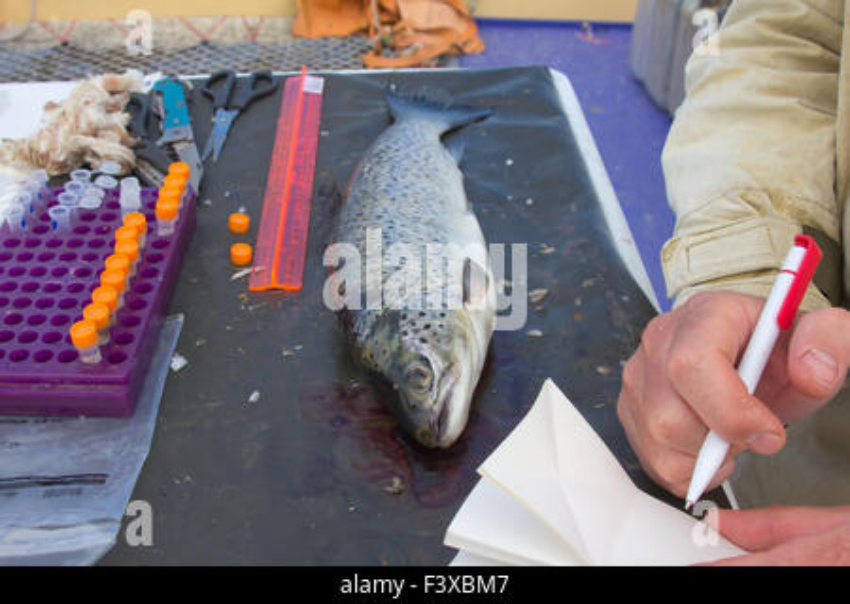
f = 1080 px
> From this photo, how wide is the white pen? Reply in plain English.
Around 1.1cm across.
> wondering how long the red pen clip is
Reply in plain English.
4.3cm end to end.
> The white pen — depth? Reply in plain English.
It's 51.5cm away.
